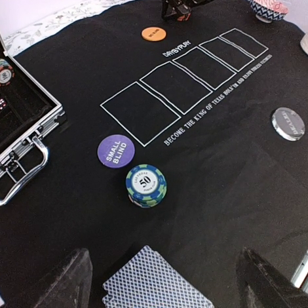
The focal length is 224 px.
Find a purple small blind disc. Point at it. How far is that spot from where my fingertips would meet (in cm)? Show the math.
Where the fingertips would meet: pixel (164, 261), depth ≈ 9.4 cm
Purple small blind disc: pixel (116, 151), depth ≈ 27.4 cm
Ahead = object depth − fingertip depth = 27.4 − 9.4 = 18.0 cm
Right of the fingertips ≈ -5.9 cm
Down from the fingertips ≈ -4.7 cm
Straight-line distance = √(ahead² + right² + down²) = √(18.0² + (-5.9)² + (-4.7)²) = 19.5 cm
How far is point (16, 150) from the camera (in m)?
0.24
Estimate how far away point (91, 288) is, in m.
0.19
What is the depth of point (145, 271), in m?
0.19
